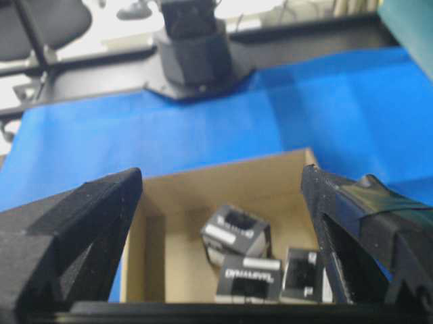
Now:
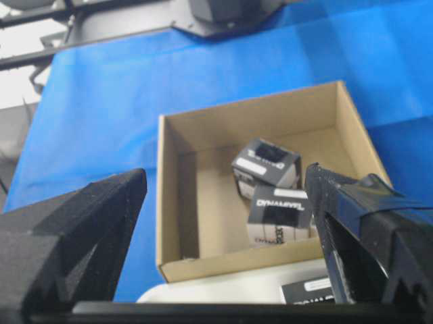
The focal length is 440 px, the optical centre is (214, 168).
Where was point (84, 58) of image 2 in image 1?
[54, 116]
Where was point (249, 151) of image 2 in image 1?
[219, 217]
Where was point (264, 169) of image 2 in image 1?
[234, 237]
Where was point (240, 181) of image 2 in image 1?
[209, 248]
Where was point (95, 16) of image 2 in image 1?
[68, 74]
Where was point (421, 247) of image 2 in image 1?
on the gripper
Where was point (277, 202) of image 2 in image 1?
[245, 272]
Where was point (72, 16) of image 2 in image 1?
[45, 73]
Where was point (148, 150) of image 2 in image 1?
hidden
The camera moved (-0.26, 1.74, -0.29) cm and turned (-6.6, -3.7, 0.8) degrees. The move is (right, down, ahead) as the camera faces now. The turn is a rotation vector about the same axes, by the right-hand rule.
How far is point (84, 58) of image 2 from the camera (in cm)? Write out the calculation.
In image 1: (54, 116)
Lens distortion: small
Without the rotation = (54, 116) rotated by (6.6, 3.7, -0.8) degrees = (82, 67)
Parallax in y = 67 − 58 = 9 px, too small to triangulate
Depth ≈ 76.8 cm
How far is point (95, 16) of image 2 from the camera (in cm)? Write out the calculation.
In image 1: (68, 74)
Lens distortion: small
Without the rotation = (68, 74) rotated by (6.6, 3.7, -0.8) degrees = (93, 24)
Parallax in y = 24 − 16 = 8 px, too small to triangulate
Depth ≈ 88.6 cm
